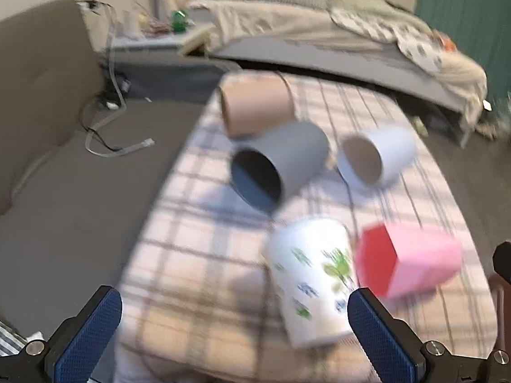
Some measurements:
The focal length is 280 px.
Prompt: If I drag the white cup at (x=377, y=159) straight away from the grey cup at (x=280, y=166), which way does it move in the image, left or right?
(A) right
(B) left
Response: (A)

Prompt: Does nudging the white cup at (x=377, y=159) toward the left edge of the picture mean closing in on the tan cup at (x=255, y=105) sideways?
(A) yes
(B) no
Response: (A)

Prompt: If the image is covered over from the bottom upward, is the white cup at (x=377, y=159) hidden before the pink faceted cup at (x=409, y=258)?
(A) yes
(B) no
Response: (B)

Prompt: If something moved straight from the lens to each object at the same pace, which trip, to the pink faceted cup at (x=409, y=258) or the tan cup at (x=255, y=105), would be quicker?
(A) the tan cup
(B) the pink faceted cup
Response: (B)

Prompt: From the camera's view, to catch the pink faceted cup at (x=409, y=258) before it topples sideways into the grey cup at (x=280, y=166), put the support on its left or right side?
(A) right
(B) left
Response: (B)

